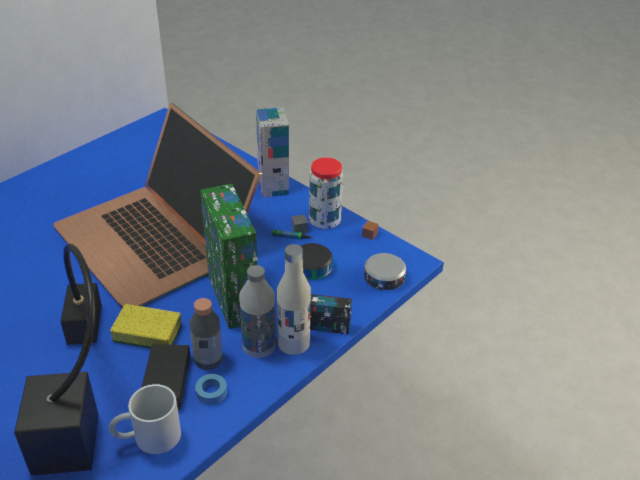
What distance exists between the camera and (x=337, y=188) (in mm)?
1645

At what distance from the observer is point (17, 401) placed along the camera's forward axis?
1.33 m

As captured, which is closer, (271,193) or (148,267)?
(148,267)

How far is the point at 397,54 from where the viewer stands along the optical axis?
167.94 inches

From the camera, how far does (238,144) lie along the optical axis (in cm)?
352.0

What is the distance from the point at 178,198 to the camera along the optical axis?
1.71 m

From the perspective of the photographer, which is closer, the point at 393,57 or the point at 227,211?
the point at 227,211

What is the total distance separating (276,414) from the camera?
2352mm

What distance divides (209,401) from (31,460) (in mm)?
298

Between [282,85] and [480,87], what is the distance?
3.393ft

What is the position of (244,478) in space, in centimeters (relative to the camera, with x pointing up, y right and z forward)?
(-68.0, -21.5, 217.8)

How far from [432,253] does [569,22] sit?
243.8cm

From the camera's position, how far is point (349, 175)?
334.9 centimetres

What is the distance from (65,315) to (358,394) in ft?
4.04

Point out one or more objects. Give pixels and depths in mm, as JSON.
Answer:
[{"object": "mug", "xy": [151, 408], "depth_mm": 1284}, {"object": "jar", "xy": [325, 193], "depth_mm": 1642}]

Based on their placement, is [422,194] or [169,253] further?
[422,194]

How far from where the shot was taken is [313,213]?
169.1 centimetres

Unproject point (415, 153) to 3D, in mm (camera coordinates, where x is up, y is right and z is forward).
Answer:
(396, 437, 3495)
